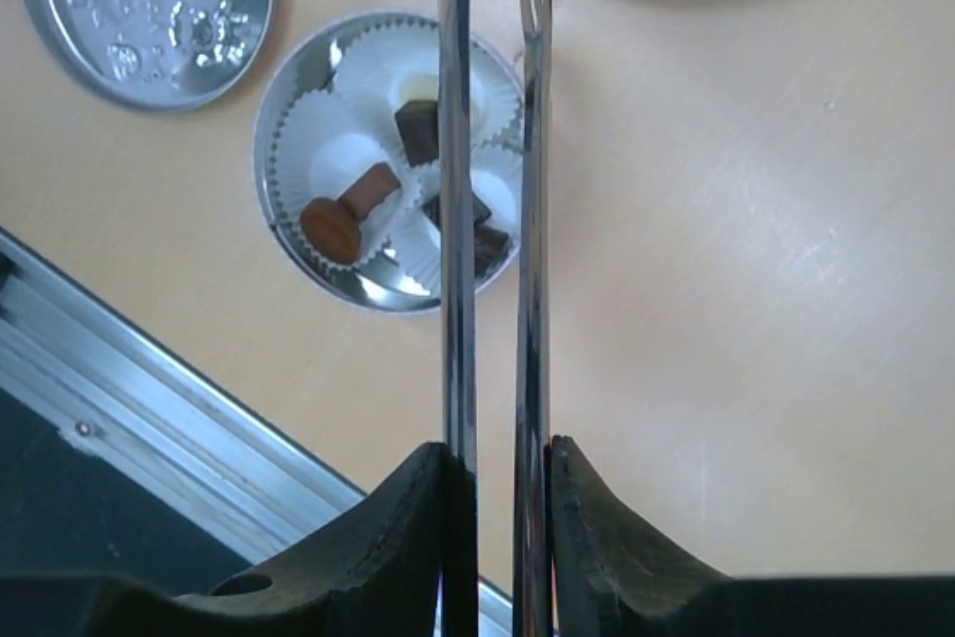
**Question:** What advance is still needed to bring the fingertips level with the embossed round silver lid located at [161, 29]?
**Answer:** Still 283 mm.

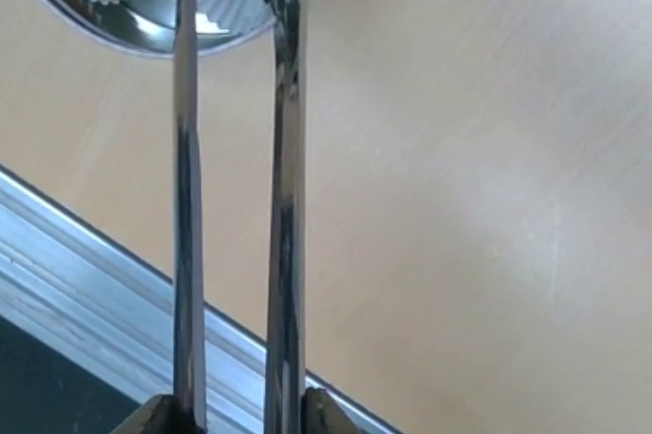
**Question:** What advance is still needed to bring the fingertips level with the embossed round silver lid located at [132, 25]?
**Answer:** Still 186 mm.

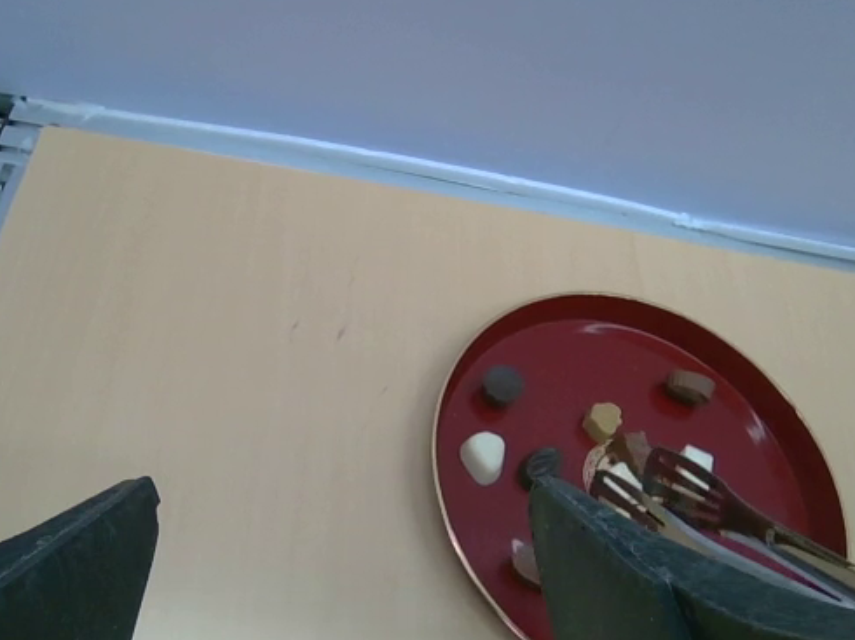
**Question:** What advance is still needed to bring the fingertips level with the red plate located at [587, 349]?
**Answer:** Still 290 mm.

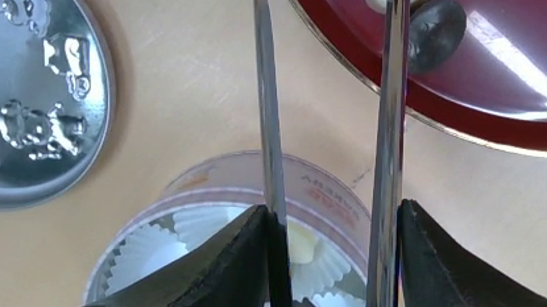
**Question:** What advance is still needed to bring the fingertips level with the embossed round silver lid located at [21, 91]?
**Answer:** Still 107 mm.

